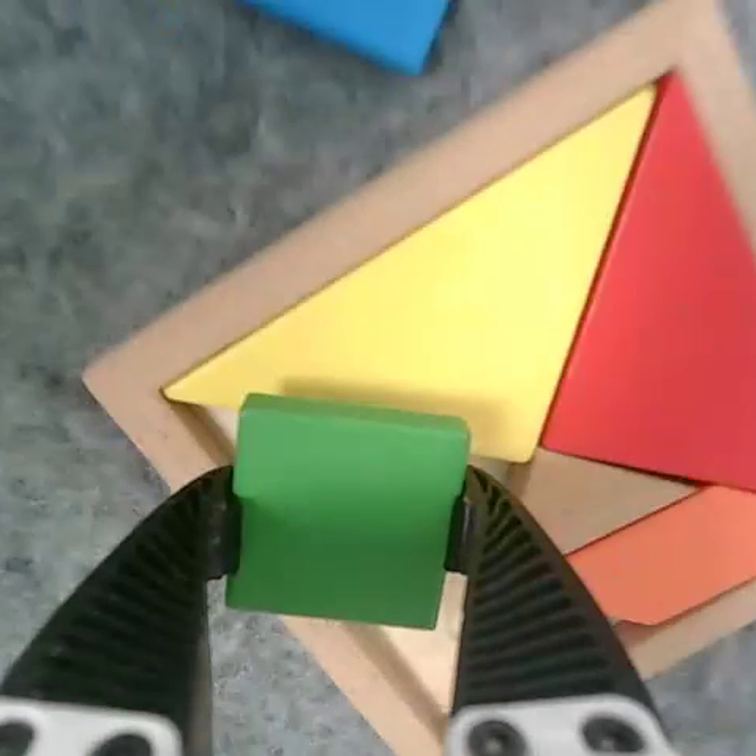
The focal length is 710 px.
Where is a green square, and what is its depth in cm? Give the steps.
Pixel: (348, 490)
Opposite edges: (333, 617), (357, 405)
Apparent span = √((357 − 333)² + (617 − 405)²) = 213 px
Physical span ≈ 3.7 cm
Depth = focal length × physical span / apparent span = 710 × 3.7 / 213 = 12.3 cm
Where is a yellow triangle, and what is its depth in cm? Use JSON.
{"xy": [456, 322], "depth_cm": 13.1}
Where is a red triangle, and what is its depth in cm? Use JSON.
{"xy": [684, 385], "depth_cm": 14.0}
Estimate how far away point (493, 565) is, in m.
0.102
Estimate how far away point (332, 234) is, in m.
0.124
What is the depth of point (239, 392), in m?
0.132
